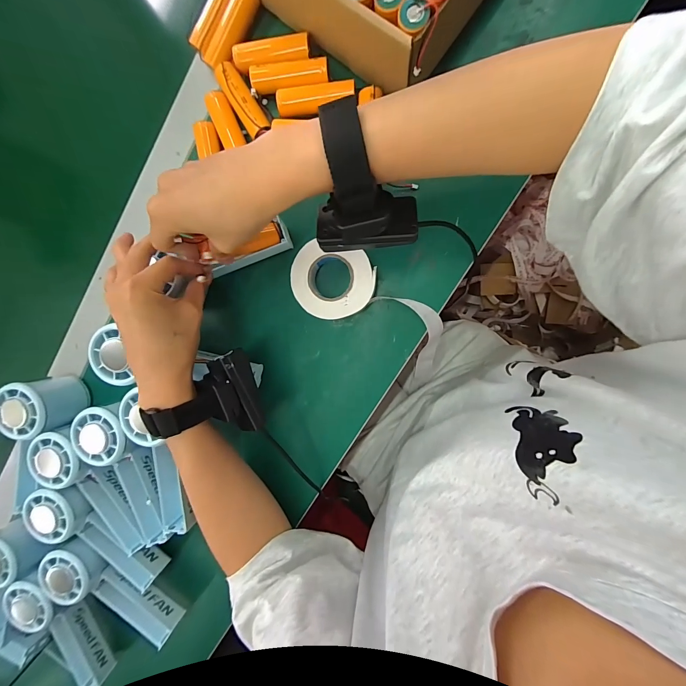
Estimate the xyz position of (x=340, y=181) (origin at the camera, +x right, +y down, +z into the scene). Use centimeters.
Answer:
(-0.1, -9.3, 18.6)

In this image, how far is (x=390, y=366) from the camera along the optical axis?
1.050 feet

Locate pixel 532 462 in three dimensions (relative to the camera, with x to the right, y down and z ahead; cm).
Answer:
(10.6, 6.7, 18.1)

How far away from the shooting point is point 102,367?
302mm

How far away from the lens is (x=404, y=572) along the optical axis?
0.224 meters

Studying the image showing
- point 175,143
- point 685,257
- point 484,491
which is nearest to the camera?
point 685,257

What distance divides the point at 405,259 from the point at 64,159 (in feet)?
3.817

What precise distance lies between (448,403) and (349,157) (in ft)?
0.925

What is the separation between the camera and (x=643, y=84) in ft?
0.478

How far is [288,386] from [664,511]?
27.8 centimetres

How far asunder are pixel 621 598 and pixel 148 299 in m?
0.309

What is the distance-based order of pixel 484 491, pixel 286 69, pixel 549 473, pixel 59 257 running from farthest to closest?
1. pixel 59 257
2. pixel 286 69
3. pixel 484 491
4. pixel 549 473

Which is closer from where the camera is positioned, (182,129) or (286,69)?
(286,69)

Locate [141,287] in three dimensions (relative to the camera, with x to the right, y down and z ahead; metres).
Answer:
(-0.144, -0.040, 0.230)

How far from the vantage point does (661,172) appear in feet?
0.475

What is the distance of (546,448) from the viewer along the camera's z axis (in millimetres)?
182

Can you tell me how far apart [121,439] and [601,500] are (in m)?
0.366

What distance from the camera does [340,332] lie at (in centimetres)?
32.6

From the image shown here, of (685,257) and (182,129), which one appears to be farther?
(182,129)

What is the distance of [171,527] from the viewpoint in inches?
12.96

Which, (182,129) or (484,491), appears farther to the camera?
(182,129)

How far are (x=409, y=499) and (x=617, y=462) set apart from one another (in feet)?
0.473

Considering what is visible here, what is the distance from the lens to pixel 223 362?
268mm
